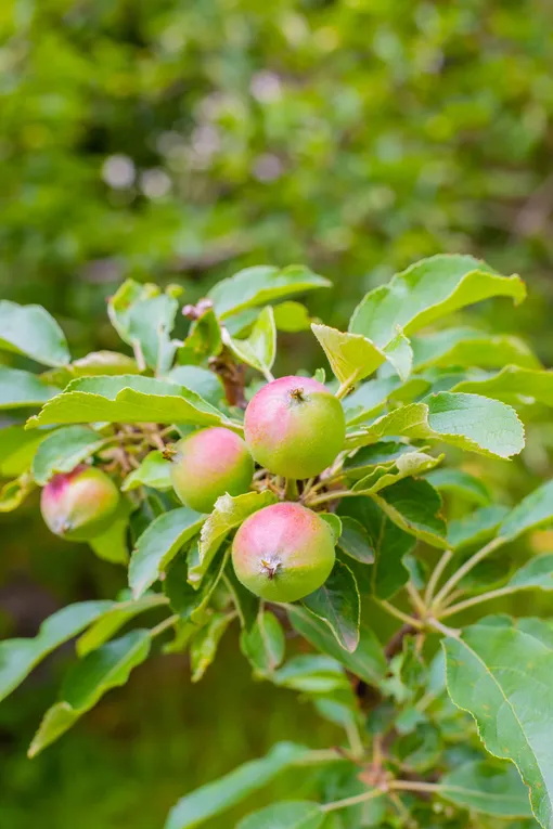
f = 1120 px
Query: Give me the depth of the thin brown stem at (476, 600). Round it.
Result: about 18 inches
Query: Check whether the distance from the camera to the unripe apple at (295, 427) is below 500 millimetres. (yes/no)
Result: yes
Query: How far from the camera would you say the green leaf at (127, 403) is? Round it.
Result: about 14 inches
